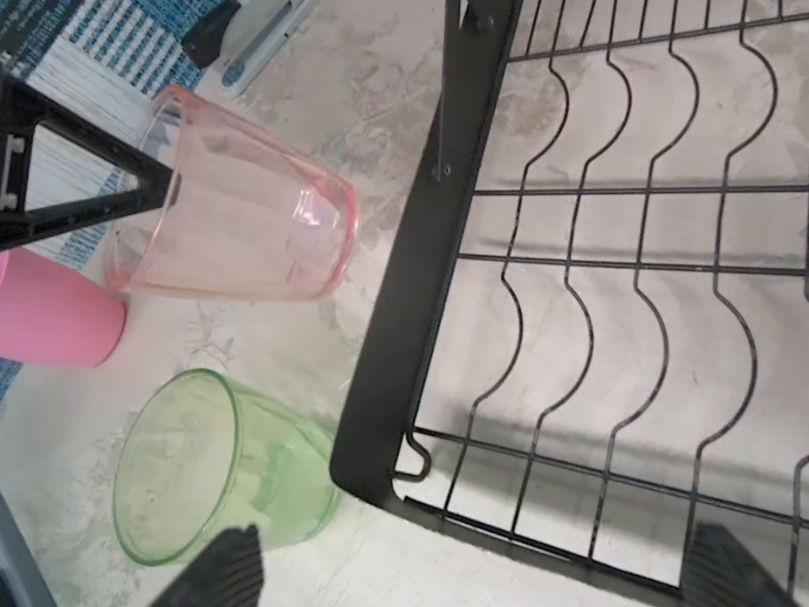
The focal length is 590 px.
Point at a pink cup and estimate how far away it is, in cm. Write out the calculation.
Position in the image: (28, 312)
Edges: (22, 361), (45, 258)
Size in pixels = √((45 − 22)² + (361 − 258)²) = 106 px
Physical size ≈ 7.8 cm
Depth = focal length × physical size / size in pixels = 590 × 7.8 / 106 = 43.4 cm
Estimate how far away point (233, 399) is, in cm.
28.5
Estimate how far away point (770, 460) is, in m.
0.239
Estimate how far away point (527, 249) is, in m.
0.331
